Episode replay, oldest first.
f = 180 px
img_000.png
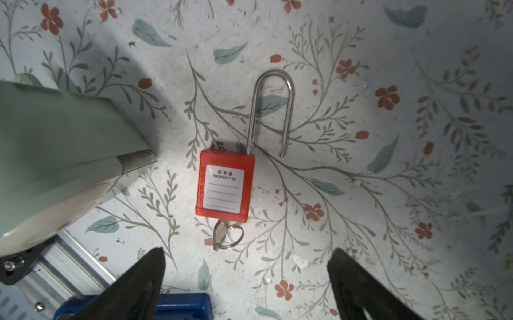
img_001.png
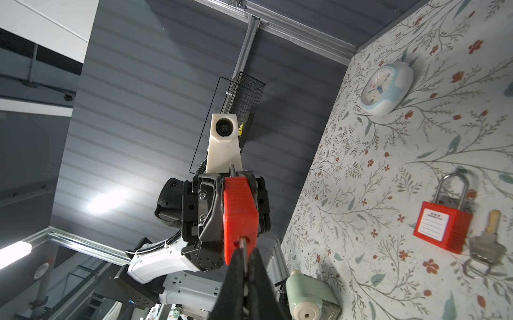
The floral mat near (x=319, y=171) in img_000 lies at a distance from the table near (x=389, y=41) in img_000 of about 96 mm.
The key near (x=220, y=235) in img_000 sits 153 mm from the camera.
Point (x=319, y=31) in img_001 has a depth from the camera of 638 mm.
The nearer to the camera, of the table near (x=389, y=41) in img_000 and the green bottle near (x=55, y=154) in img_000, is the green bottle.
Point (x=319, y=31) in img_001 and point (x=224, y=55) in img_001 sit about 348 mm from each other.
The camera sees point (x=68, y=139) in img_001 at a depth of 694 mm.
